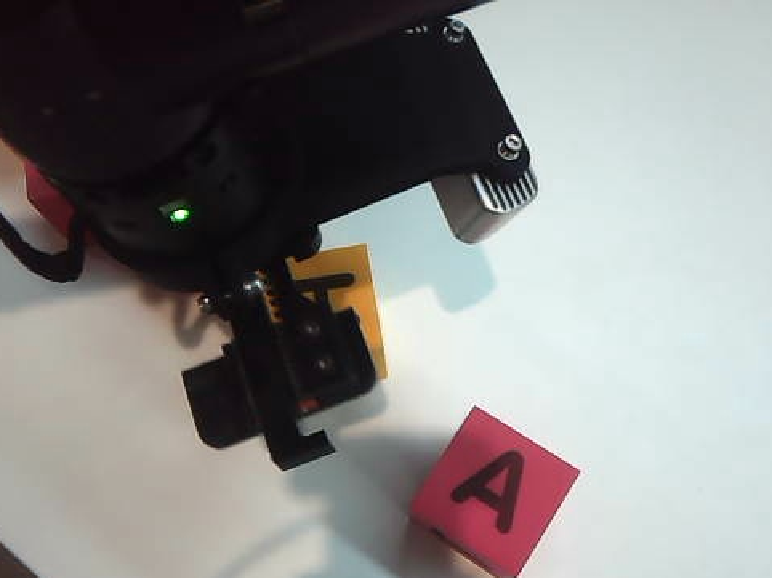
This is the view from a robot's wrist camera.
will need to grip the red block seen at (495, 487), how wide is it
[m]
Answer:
Just about 0.049 m.
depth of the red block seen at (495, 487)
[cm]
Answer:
The depth is 29.3 cm.
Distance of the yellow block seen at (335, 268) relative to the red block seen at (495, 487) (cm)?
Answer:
Straight line: 11.7 cm.
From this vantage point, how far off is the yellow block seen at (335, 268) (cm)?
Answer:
The yellow block seen at (335, 268) sits about 32.1 cm away.
